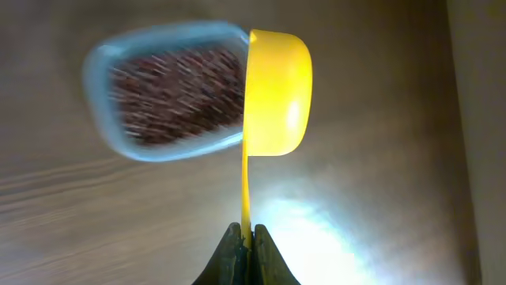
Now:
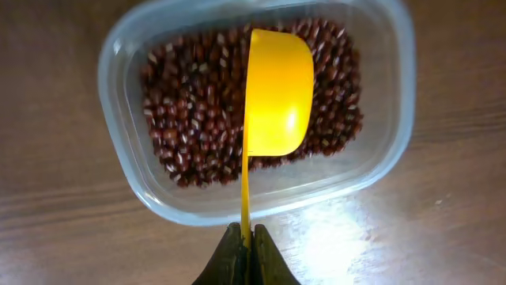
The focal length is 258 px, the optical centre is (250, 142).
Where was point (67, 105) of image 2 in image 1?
[65, 109]
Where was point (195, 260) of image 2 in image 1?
[157, 219]
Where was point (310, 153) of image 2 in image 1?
[223, 126]
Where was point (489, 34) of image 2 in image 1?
[331, 55]
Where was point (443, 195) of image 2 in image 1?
[330, 160]
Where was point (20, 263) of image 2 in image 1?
[23, 228]
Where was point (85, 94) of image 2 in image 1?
[77, 102]
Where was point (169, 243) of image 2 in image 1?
[136, 206]
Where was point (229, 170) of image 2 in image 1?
[171, 135]
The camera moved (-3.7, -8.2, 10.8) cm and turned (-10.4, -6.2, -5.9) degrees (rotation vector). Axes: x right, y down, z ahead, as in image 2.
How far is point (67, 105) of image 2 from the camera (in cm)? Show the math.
Match in image 1: (65, 109)
Lens distortion: small
Without the rotation = (65, 109) rotated by (10.4, 6.2, 5.9) degrees = (104, 46)
Parallax in y = 46 - 105 = -59 px
Pixels from centre = 46 - 142 = -96 px
Depth = (focal length × move down - pixels from centre × move ahead) / parallax = (258 × (-8.2) - (-96) × 10.8) / (-59) = (-2115.6 - (-1036.8)) / (-59) = -1078.8 / (-59) = 18.3 cm
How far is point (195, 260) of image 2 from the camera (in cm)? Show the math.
Match in image 1: (157, 219)
Lens distortion: small
Without the rotation = (157, 219) rotated by (10.4, 6.2, 5.9) degrees = (185, 161)
Parallax in y = 161 - 260 = -99 px
Pixels from centre = 161 - 142 = 19 px
Depth = (focal length × move down - pixels from centre × move ahead) / parallax = (258 × (-8.2) - 19 × 10.8) / (-99) = (-2115.6 - 205.2) / (-99) = -2320.8 / (-99) = 23.4 cm
